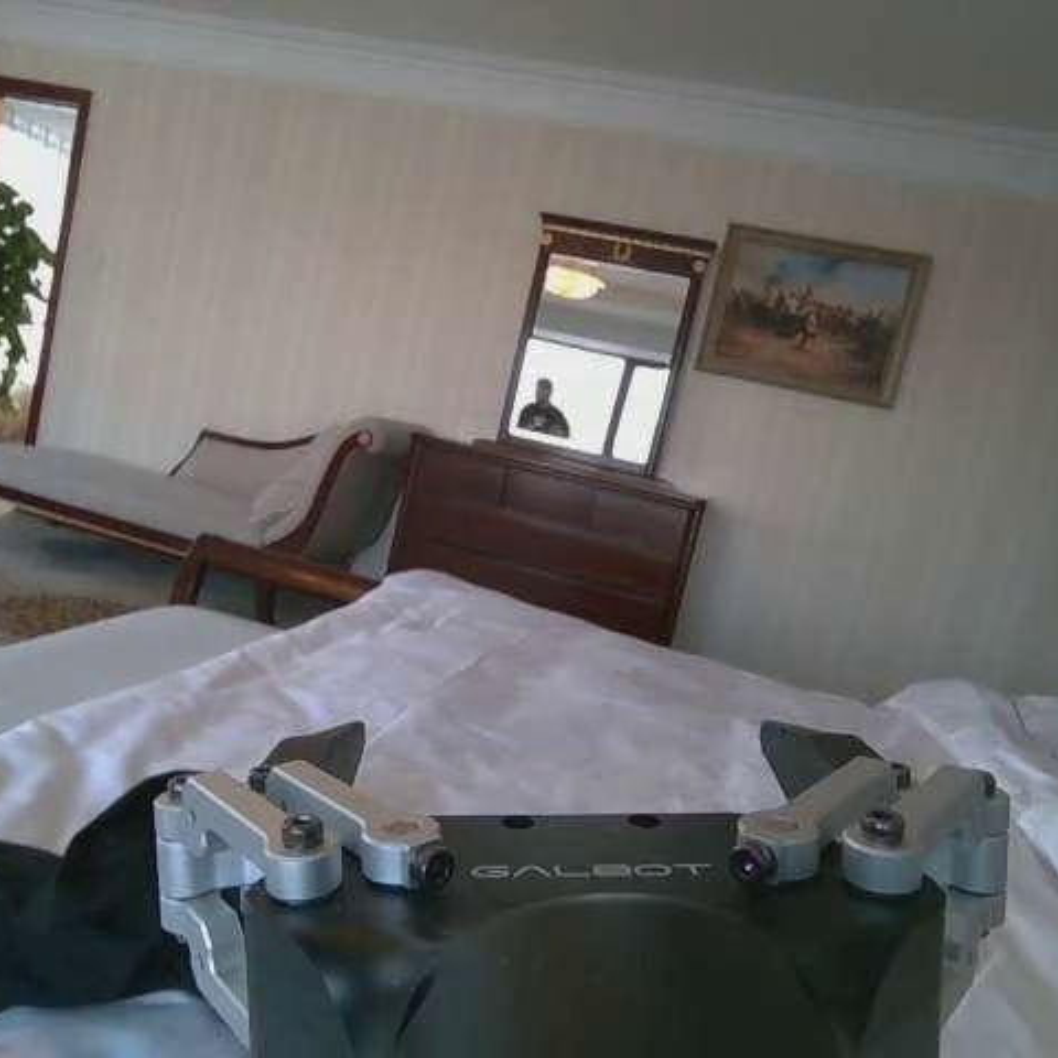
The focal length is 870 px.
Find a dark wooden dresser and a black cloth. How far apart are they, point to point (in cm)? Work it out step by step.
Dark wooden dresser: at (594, 545), depth: about 326.6 cm
Black cloth: at (40, 931), depth: about 45.3 cm
Difference in the image plane: about 57.5 cm
Depth difference = 326.6 - 45.3 = 281.3 cm
Distance = sqrt(difference in the image plane^2 + depth difference^2) = sqrt(57.5^2 + 281.3^2) = 287.1 cm
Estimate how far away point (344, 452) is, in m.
3.178
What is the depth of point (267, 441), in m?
3.999
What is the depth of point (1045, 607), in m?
3.353
